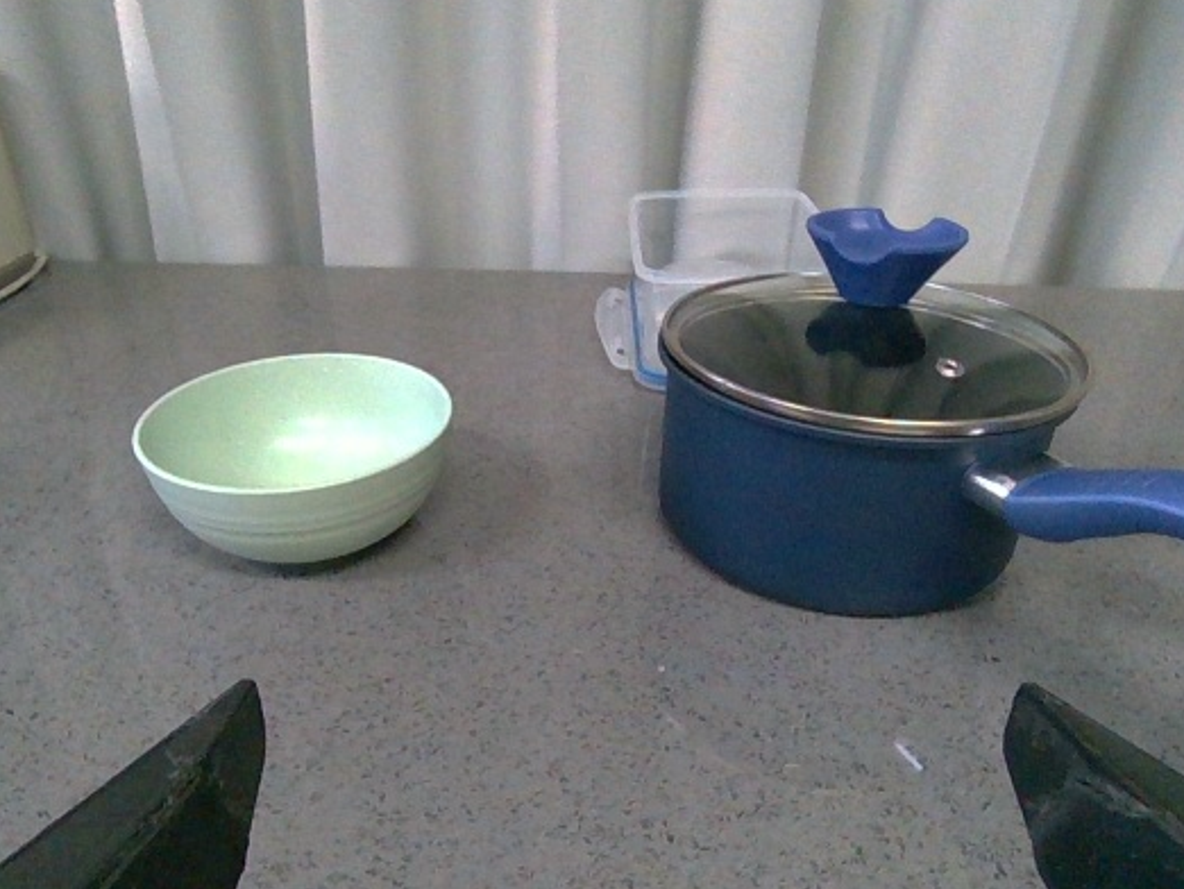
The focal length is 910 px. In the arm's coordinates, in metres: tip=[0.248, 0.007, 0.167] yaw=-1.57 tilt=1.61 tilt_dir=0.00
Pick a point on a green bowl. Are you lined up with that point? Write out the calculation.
Green bowl: pixel (286, 459)
Going straight down, the gripper lands: below the picture
Gap right in the picture ≈ -0.139 m
Gap up in the picture ≈ 0.327 m
Picture right, in the arm's axes = (cos(yaw), sin(yaw)) = (cos(-1.57), sin(-1.57)) = (0.001, -1.000)
Picture up, in the arm's axes = (-sin(yaw), cos(yaw)) = (1.000, 0.001)
Move = gap right × picture right + gap up × picture up = -0.139 × (0.001, -1.000) + 0.327 × (1.000, 0.001) = (0.327, 0.139) m
New position = tip + move = (0.248, 0.007) + (0.327, 0.139) = (0.575, 0.146) m
Length of the move = √(0.327² + 0.139²) = 0.355 m
Lined up (within 0.02 m)? 0.355 ≥ 0.02, so no
